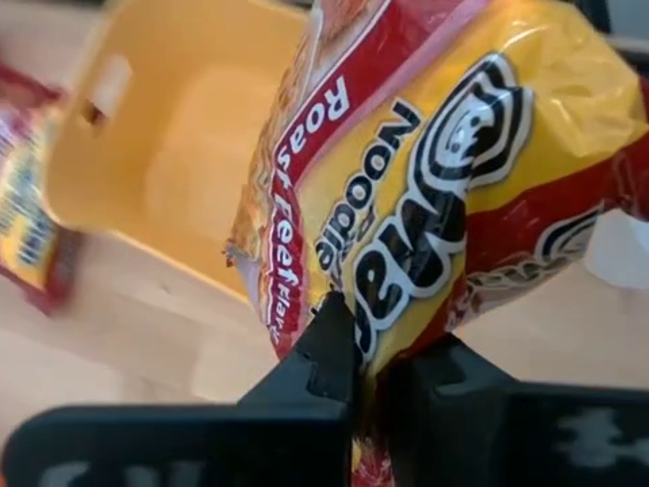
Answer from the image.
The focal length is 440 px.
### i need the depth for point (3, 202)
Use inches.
10.9 in

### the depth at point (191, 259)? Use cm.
28.7 cm

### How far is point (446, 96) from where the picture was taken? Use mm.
73 mm

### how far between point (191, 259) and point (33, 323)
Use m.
0.127 m

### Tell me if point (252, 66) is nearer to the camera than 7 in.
no

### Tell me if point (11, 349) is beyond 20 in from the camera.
no

